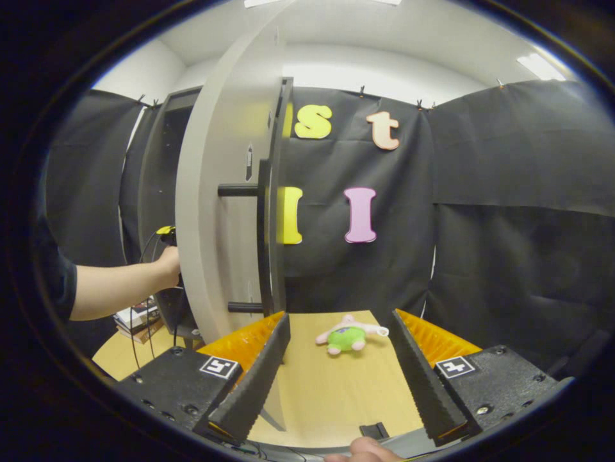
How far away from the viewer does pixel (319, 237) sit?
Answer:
90.4cm.
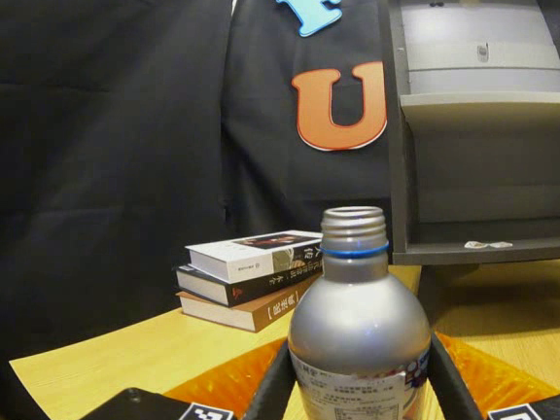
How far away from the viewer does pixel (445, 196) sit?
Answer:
51.2cm.
